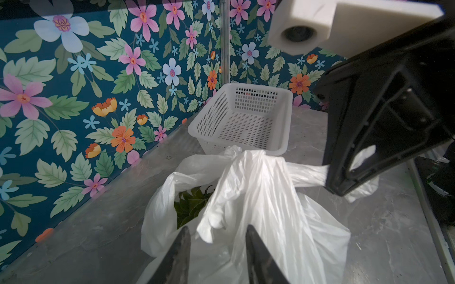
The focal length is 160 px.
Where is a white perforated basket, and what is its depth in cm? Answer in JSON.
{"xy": [244, 117], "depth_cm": 67.7}
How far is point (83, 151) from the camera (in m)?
0.396
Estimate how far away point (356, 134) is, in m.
0.104
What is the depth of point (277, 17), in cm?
10.4
